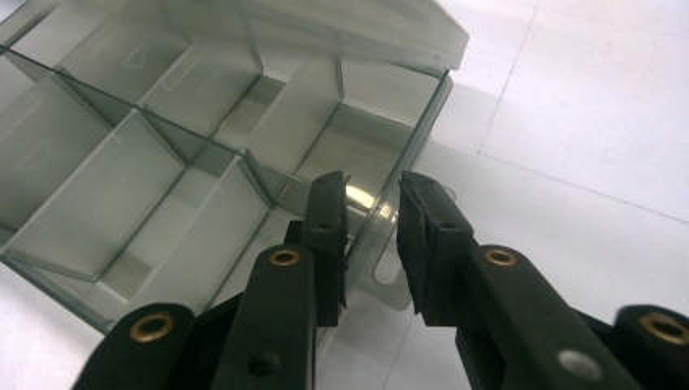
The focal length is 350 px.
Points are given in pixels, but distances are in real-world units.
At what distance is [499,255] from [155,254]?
13.7 cm

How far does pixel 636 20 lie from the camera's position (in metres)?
0.183

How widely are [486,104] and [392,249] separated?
8.7 cm

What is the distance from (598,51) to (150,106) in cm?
21.1

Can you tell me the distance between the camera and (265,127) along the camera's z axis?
0.409ft

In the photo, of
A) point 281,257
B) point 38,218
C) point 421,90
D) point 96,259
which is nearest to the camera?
point 281,257

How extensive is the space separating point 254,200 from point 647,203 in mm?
156

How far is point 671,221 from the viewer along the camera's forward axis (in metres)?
0.136

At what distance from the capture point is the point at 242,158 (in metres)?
0.116

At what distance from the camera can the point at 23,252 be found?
114 mm

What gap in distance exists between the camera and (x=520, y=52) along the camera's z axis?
181 mm

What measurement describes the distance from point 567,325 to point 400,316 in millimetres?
82

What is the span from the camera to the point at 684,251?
0.431 ft

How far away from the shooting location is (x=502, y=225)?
0.142 meters

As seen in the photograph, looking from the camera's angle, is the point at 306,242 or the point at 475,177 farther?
the point at 475,177

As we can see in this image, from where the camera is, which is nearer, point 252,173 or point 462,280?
point 462,280

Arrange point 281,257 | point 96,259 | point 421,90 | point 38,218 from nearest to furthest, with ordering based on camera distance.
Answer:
point 281,257 → point 38,218 → point 96,259 → point 421,90

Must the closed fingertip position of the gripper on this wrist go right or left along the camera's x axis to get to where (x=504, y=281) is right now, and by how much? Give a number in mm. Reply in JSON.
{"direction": "right", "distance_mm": 20}

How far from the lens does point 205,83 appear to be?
155mm

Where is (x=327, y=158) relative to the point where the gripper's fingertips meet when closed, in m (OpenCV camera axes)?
(-0.016, -0.023, 0.050)

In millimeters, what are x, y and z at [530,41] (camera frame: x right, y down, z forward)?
(98, -80, 183)

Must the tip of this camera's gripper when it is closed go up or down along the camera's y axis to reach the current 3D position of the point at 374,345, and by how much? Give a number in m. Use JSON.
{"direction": "down", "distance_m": 0.047}

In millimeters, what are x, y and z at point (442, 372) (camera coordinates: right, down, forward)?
(34, 61, 120)

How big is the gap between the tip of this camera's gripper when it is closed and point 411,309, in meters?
0.043

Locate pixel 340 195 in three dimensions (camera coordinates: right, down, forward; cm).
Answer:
(-0.1, 0.0, 8.9)

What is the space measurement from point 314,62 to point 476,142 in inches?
3.15
